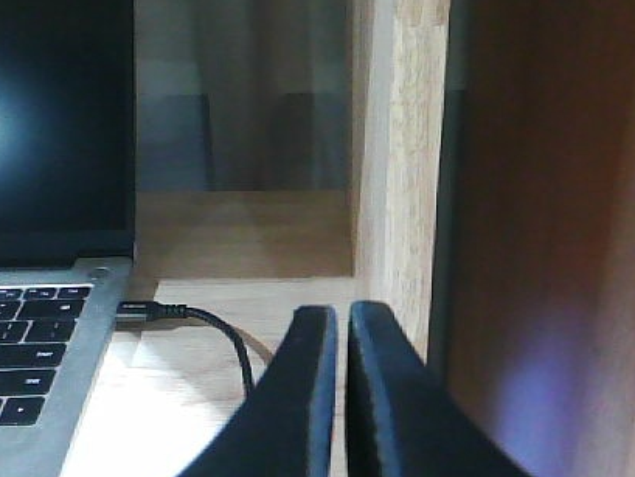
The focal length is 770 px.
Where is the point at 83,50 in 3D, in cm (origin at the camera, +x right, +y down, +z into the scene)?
(-14.2, -11.4, 46.5)

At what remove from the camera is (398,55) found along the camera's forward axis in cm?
23.2

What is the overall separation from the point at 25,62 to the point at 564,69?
1.050 ft

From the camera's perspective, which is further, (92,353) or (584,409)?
(584,409)

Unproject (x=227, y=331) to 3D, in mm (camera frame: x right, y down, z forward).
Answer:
(-49, 51, 429)

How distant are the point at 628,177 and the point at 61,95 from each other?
12.81 inches

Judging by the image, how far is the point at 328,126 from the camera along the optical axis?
0.618 metres

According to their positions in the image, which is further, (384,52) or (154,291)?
(154,291)

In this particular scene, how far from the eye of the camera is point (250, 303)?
45.3 cm

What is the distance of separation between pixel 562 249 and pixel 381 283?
0.196 m

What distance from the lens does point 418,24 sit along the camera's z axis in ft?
0.751

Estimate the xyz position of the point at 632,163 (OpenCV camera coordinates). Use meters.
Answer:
(0.152, -0.036, 0.367)

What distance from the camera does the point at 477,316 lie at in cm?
65.1

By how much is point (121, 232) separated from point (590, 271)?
0.271 m

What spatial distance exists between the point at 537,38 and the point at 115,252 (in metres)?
0.296

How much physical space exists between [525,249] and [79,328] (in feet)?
0.965

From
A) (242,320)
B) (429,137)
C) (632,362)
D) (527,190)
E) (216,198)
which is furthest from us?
(216,198)

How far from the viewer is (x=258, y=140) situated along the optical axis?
62.0 cm

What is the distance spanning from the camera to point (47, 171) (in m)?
0.466

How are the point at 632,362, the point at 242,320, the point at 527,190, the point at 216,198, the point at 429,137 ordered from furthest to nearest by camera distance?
the point at 216,198 > the point at 527,190 > the point at 242,320 > the point at 632,362 > the point at 429,137

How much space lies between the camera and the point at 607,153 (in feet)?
1.284

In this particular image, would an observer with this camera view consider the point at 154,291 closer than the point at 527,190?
Yes

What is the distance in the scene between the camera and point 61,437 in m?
0.343
